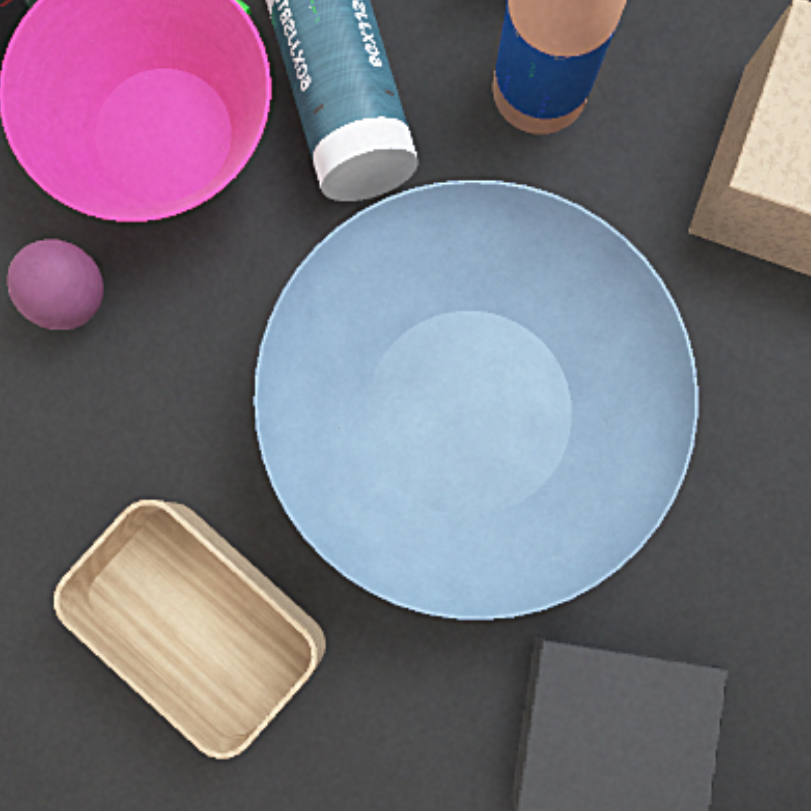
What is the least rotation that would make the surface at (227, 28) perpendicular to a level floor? 31°.
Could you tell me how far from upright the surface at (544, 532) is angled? 51°.
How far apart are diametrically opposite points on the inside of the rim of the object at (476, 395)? 19.5 centimetres.
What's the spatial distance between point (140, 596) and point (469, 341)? 20.9 centimetres.
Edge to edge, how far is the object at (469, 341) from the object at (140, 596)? 3.4 centimetres.
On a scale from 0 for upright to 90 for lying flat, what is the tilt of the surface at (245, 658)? 90°.
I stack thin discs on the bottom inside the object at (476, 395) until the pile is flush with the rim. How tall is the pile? 4.7 centimetres.
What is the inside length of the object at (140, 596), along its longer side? 11.0 centimetres.
